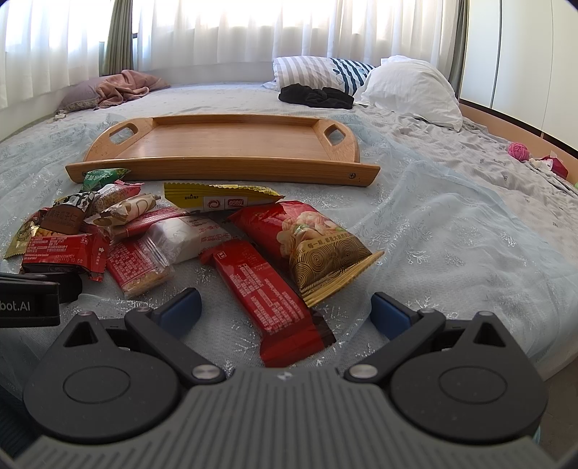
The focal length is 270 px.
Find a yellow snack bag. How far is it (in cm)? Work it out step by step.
Location: (195, 197)
Edge pixels: (165, 197), (280, 199)
Apparent size = sqrt((280 - 165)^2 + (199 - 197)^2) = 115 px
Actual size: about 7.4 cm
Distance from the camera = focal length * actual size / apparent size = 270 * 7.4 / 115 = 17.4 cm
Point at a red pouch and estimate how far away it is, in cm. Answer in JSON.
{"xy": [293, 333], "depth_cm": 11.8}
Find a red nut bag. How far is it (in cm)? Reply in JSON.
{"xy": [322, 254], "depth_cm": 14.0}
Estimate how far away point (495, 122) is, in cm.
102.2
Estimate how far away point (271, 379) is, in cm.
5.4
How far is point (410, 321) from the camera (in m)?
0.09
